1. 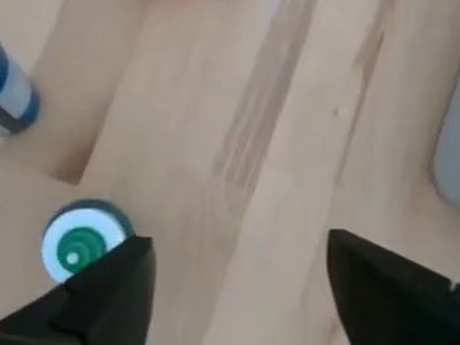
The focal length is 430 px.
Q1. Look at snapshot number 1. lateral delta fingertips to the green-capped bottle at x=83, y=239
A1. Left by 0.048 m.

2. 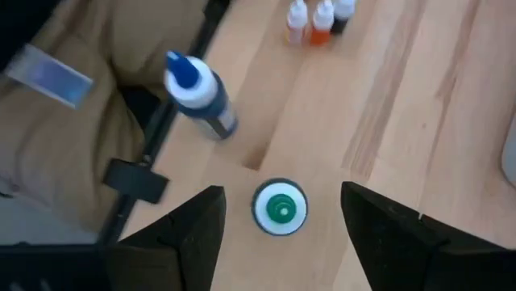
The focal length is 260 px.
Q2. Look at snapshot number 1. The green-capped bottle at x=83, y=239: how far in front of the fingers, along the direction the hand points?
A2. 0.026 m.

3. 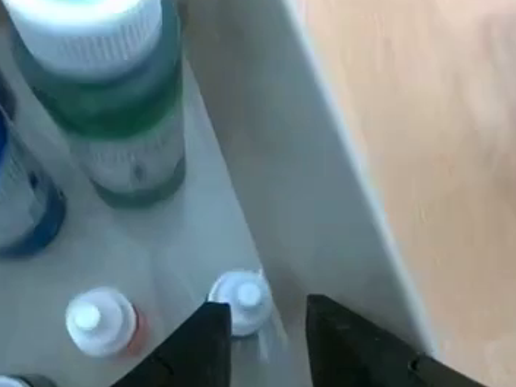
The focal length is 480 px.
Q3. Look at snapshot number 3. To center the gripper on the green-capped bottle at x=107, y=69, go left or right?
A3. Left.

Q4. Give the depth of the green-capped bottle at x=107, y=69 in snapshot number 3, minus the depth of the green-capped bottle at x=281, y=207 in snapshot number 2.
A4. -0.047 m.

